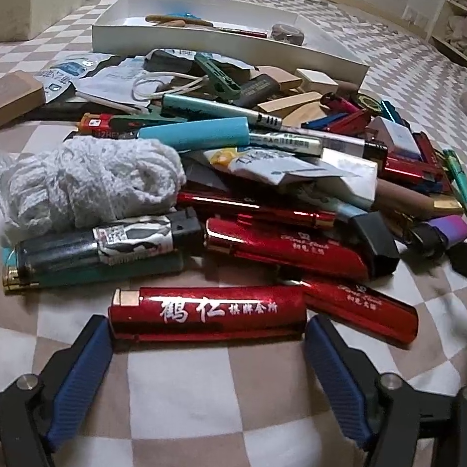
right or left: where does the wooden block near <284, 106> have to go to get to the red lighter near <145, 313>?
left
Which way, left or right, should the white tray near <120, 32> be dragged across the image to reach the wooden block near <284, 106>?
right
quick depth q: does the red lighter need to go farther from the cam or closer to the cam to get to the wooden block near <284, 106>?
farther
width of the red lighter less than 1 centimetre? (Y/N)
N
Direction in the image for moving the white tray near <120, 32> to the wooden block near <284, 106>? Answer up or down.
down
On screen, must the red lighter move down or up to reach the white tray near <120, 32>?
up
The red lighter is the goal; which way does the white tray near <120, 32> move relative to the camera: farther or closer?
closer
